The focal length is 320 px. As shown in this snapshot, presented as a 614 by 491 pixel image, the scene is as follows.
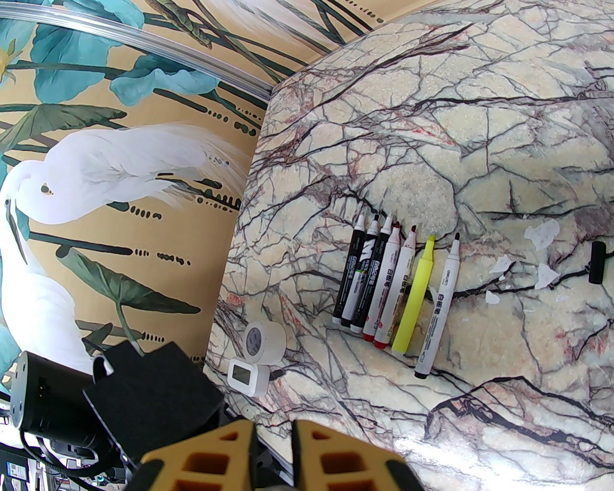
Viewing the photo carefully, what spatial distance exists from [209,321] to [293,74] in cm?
63.0

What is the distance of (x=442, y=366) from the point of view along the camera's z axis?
0.25m

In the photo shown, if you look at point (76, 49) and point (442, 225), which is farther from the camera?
point (76, 49)

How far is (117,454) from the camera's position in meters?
0.16

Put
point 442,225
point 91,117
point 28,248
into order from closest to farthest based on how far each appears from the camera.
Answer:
point 442,225, point 28,248, point 91,117

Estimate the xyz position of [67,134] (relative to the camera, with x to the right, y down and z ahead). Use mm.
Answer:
(-456, -249, 554)

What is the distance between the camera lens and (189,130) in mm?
704

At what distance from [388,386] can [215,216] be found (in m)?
0.57

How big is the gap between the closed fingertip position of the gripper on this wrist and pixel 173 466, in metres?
0.04

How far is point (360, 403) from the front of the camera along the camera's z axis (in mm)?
316

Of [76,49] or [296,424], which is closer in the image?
[296,424]

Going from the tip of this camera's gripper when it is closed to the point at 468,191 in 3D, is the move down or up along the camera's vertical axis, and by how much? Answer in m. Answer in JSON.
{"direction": "up", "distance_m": 0.105}

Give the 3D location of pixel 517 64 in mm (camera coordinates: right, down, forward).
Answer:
(260, -200, 221)

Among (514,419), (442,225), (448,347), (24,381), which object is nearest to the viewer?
(24,381)

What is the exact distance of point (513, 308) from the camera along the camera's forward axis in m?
0.21

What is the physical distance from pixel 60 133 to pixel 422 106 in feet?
2.26

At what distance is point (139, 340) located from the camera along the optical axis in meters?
0.66

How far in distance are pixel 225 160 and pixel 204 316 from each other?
0.38 m

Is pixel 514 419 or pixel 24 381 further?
pixel 514 419

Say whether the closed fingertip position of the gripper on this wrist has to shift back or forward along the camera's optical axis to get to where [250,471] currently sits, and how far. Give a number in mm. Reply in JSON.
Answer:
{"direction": "back", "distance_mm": 23}

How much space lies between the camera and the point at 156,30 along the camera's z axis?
581 mm

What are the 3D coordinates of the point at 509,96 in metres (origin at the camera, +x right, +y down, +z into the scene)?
(0.240, -0.157, 0.233)

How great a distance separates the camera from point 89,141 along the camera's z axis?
1.917ft

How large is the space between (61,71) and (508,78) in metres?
0.83

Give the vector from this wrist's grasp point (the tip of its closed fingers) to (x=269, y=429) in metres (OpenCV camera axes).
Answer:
(-0.013, 0.222, 0.339)

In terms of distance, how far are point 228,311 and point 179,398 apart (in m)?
0.54

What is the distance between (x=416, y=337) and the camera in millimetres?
285
